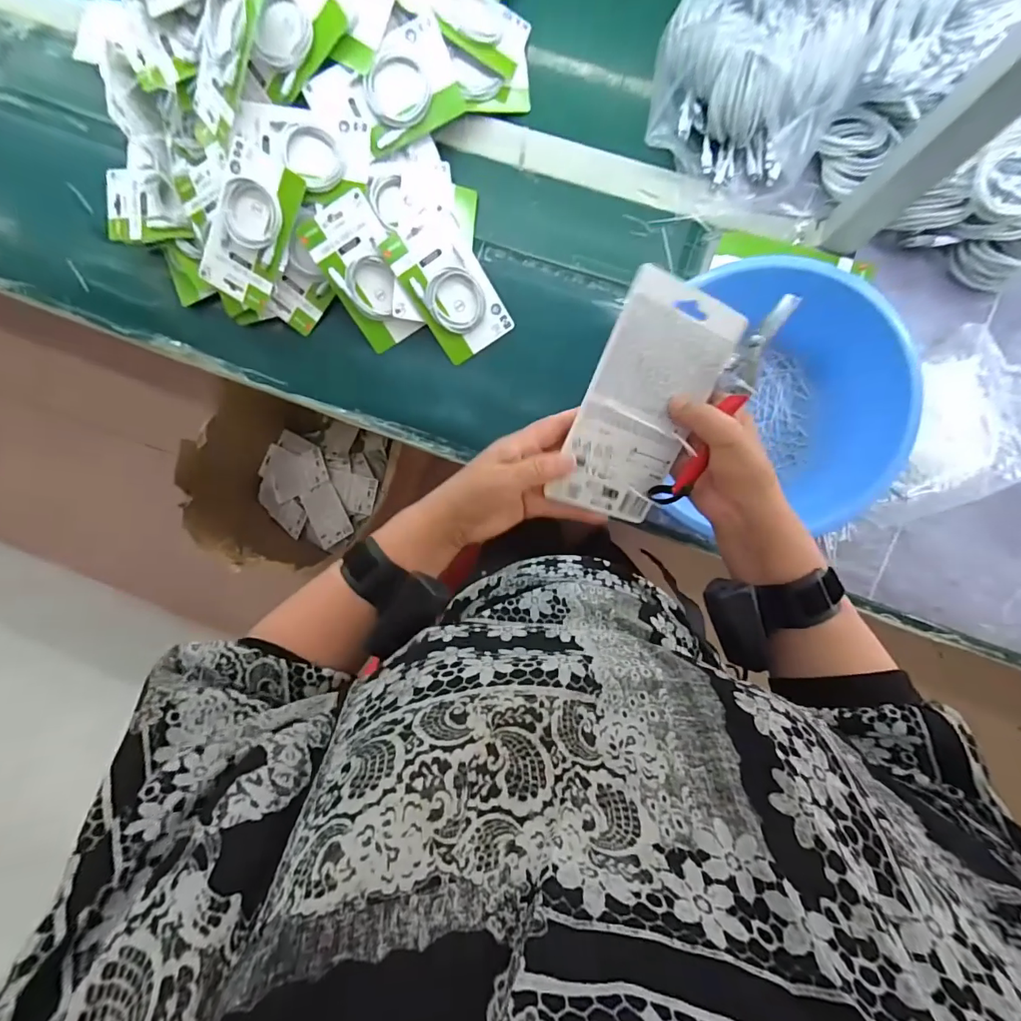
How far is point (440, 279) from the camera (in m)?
0.637
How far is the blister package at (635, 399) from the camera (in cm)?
37.6
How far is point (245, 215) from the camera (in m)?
0.621
